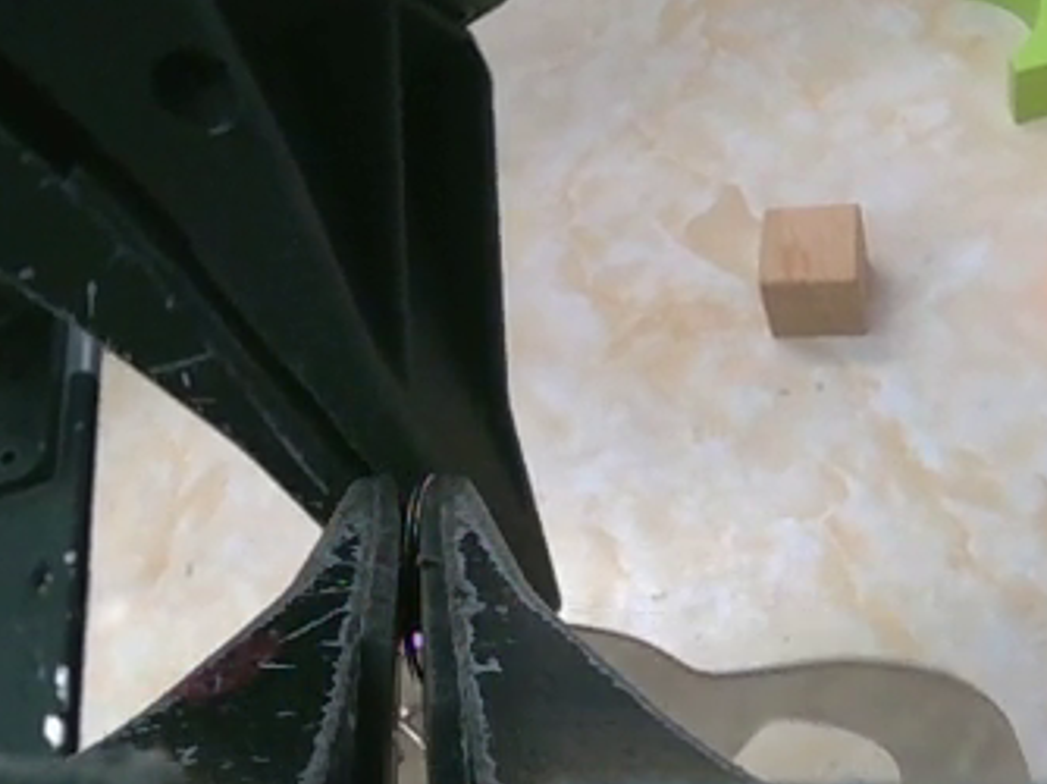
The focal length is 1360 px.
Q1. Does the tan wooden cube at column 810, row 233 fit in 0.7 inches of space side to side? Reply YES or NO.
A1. NO.

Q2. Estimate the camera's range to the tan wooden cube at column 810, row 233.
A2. Around 0.419 metres.

